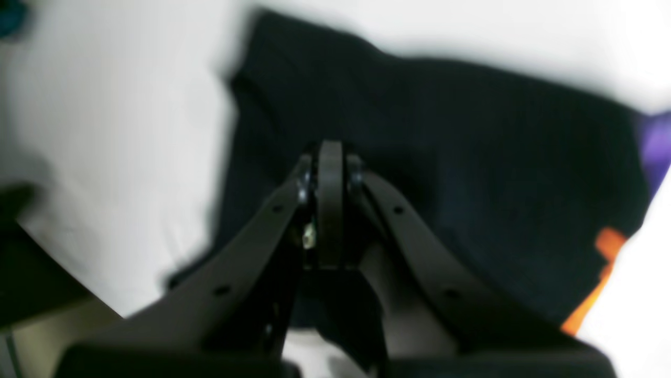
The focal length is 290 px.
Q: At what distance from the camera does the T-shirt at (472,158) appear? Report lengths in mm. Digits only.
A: 173
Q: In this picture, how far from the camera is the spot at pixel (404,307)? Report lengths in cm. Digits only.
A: 6.8
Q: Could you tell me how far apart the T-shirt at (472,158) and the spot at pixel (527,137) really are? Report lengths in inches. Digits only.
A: 1.2
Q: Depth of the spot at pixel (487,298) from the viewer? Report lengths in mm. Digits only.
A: 56
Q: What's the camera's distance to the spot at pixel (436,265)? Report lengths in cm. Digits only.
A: 6.4
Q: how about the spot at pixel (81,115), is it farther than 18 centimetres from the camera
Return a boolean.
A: True
